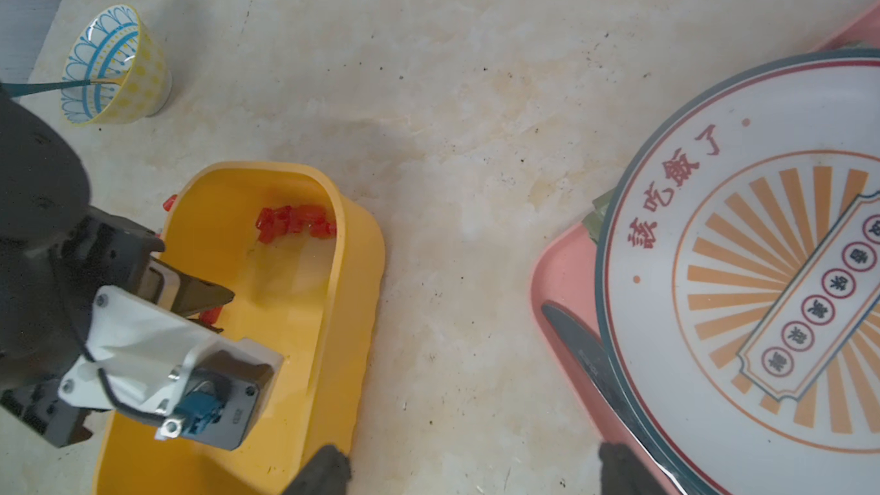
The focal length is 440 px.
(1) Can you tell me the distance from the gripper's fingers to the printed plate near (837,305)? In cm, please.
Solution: 19.5 centimeters
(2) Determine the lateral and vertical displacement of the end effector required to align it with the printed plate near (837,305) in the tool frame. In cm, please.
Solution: 16.5 centimeters right and 3.9 centimeters down
